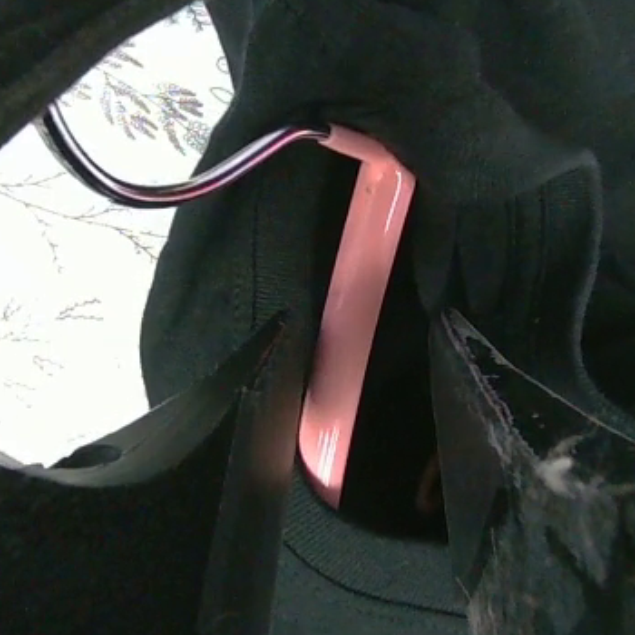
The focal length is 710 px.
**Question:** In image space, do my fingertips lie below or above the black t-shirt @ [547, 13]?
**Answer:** below

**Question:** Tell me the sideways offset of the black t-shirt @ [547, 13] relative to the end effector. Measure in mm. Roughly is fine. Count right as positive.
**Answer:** +36

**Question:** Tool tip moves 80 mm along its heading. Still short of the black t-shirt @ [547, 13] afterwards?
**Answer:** no

